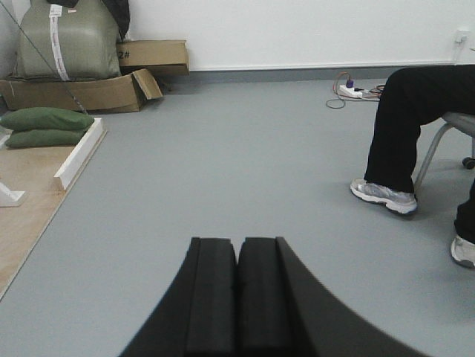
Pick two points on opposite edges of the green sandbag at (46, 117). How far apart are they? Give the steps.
Real span: about 11.8 cm
Edge pixels: (46, 107), (47, 128)
Span in the image = sqrt((47 - 46)^2 + (128 - 107)^2) = 21 px
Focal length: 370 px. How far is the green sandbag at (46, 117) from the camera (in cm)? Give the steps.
Distance = focal length * real span / span in the image = 370 * 11.8 / 21 = 207.9 cm
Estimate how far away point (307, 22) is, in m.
2.789
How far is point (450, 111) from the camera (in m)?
1.386
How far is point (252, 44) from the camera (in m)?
2.877
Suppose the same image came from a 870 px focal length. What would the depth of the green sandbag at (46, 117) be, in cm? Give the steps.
Distance = focal length * real span / span in the image = 870 * 11.8 / 21 = 488.9 cm
